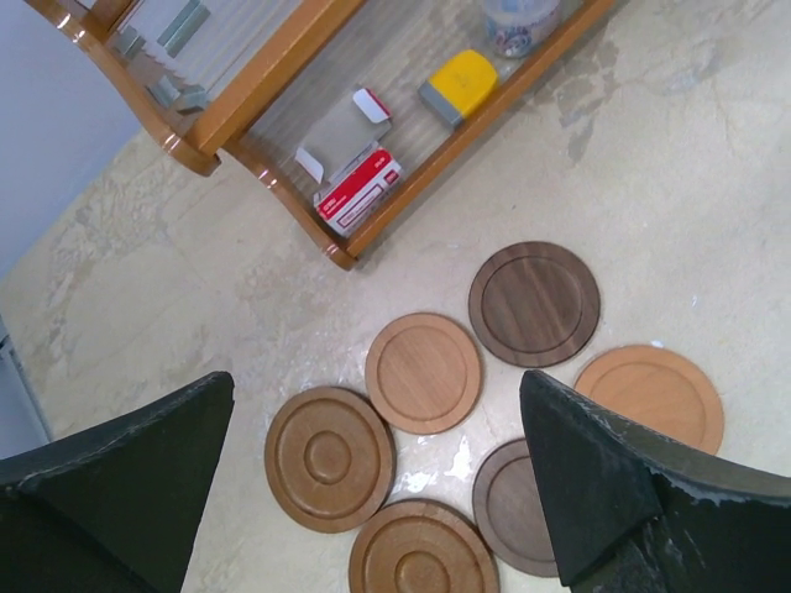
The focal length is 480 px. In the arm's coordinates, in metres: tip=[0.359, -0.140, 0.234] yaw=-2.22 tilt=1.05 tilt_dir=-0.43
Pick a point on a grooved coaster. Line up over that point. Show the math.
Grooved coaster: pixel (330, 451)
Going straight down, the gripper lands at: (493, 386)
Gap right in the picture ≈ -0.127 m
Gap up in the picture ≈ -0.050 m
Picture right, in the arm's axes = (cos(yaw), sin(yaw)) = (cos(-2.22), sin(-2.22)) = (-0.605, -0.797)
Picture up, in the arm's axes = (-sin(yaw), cos(yaw)) = (0.797, -0.605)
Move = gap right × picture right + gap up × picture up = -0.127 × (-0.605, -0.797) + (-0.050) × (0.797, -0.605) = (0.037, 0.131) m
New position = tip + move = (0.359, -0.140) + (0.037, 0.131) = (0.396, -0.009) m
Length of the move = √(0.037² + 0.131²) = 0.136 m
Lined up before moving (within 0.02 m)? 0.136 ≥ 0.02, so no
